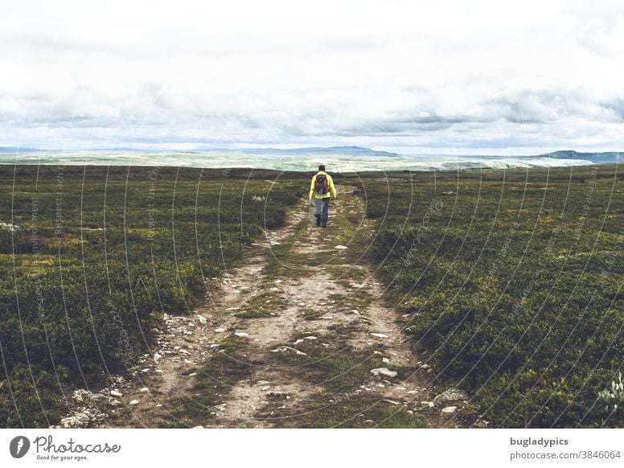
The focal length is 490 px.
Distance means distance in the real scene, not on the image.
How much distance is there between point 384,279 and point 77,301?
31.4ft

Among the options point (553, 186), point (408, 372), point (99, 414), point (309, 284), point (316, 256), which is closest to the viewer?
point (99, 414)

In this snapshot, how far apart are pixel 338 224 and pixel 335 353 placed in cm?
2006

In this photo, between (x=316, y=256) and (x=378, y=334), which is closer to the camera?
(x=378, y=334)

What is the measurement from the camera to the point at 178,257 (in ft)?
60.4

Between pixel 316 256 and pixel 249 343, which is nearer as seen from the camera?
pixel 249 343

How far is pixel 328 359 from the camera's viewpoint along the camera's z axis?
32.8 feet

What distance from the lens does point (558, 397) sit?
7.49 meters

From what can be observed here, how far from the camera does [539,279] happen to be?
1464 cm

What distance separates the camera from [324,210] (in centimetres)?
2896

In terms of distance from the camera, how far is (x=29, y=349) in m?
9.37

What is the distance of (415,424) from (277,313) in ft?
20.4

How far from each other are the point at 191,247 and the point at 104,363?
37.2 ft

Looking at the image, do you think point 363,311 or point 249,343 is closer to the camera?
point 249,343

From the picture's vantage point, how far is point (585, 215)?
31.8 m

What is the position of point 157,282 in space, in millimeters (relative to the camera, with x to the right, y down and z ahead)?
(-4492, 1412, 14319)

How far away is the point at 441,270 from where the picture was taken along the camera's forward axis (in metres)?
16.3

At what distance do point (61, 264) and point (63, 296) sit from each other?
16.5 ft

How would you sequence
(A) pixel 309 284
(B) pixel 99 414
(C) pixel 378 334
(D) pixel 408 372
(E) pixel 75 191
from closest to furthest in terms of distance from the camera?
(B) pixel 99 414 < (D) pixel 408 372 < (C) pixel 378 334 < (A) pixel 309 284 < (E) pixel 75 191

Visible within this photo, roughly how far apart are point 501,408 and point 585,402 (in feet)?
3.95

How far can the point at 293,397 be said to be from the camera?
27.6 feet

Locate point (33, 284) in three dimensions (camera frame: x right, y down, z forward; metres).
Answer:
(-7.62, 1.38, 13.52)

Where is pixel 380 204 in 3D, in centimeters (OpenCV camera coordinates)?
(541, -231, 3865)
